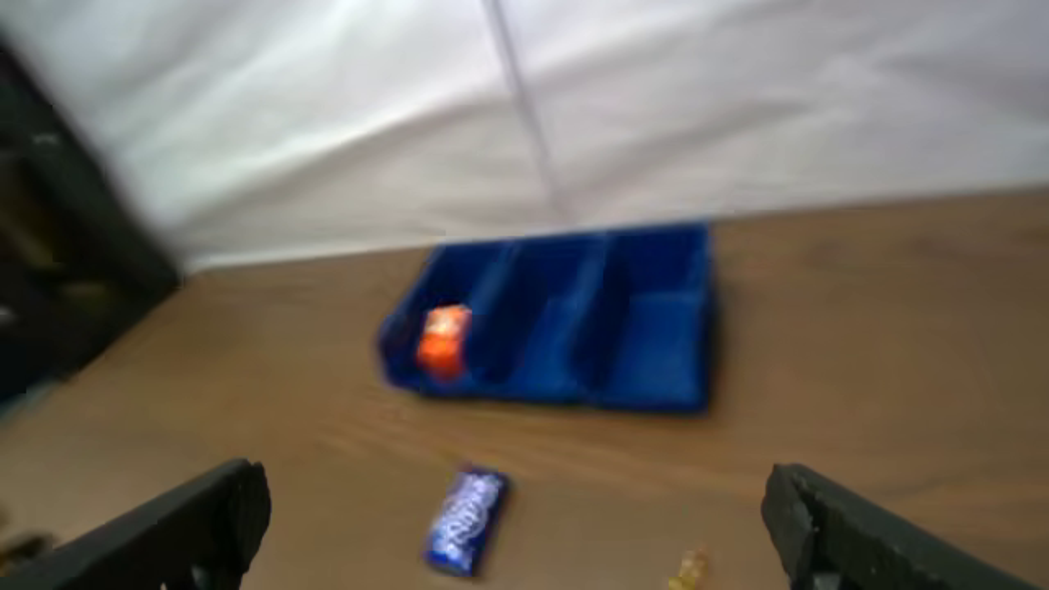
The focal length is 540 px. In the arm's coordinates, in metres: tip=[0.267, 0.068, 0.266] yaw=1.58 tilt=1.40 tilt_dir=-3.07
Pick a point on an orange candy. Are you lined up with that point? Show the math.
Orange candy: at (443, 341)
Going straight down, the gripper lands: below the image
Offset right in the image ≈ -0.171 m
Offset up in the image ≈ 0.324 m
Image right, in the arm's axes = (cos(yaw), sin(yaw)) = (cos(1.58), sin(1.58)) = (-0.009, 1.000)
Image up, in the arm's axes = (-sin(yaw), cos(yaw)) = (-1.000, -0.009)
Move = offset right * image right + offset up * image up = -0.171 * (-0.009, 1.000) + 0.324 * (-1.000, -0.009) = (-0.322, -0.174) m
New position = tip + move = (0.267, 0.068) + (-0.322, -0.174) = (-0.055, -0.106) m
Length of the move = sqrt((-0.322)^2 + (-0.174)^2) = 0.366 m
Lined up (within 0.02 m)? 0.366 >= 0.02, so no
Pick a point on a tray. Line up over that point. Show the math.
Tray: at (623, 385)
Going straight down, the gripper lands: below the image
Offset right in the image ≈ -0.011 m
Offset up in the image ≈ 0.258 m
Image right, in the arm's axes = (cos(yaw), sin(yaw)) = (cos(1.58), sin(1.58)) = (-0.009, 1.000)
Image up, in the arm's axes = (-sin(yaw), cos(yaw)) = (-1.000, -0.009)
Move = offset right * image right + offset up * image up = -0.011 * (-0.009, 1.000) + 0.258 * (-1.000, -0.009) = (-0.258, -0.013) m
New position = tip + move = (0.267, 0.068) + (-0.258, -0.013) = (0.009, 0.055) m
Length of the move = sqrt((-0.258)^2 + (-0.013)^2) = 0.258 m
Lined up before the move (within 0.02 m)? 0.258 >= 0.02, so no
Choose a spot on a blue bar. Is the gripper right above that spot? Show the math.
Blue bar: at (467, 517)
Going straight down, the gripper lands: below the image
Offset right in the image ≈ -0.135 m
Offset up in the image ≈ 0.147 m
Image right, in the arm's axes = (cos(yaw), sin(yaw)) = (cos(1.58), sin(1.58)) = (-0.009, 1.000)
Image up, in the arm's axes = (-sin(yaw), cos(yaw)) = (-1.000, -0.009)
Move = offset right * image right + offset up * image up = -0.135 * (-0.009, 1.000) + 0.147 * (-1.000, -0.009) = (-0.146, -0.136) m
New position = tip + move = (0.267, 0.068) + (-0.146, -0.136) = (0.121, -0.068) m
Length of the move = sqrt((-0.146)^2 + (-0.136)^2) = 0.200 m
Lined up (within 0.02 m)? 0.200 >= 0.02, so no
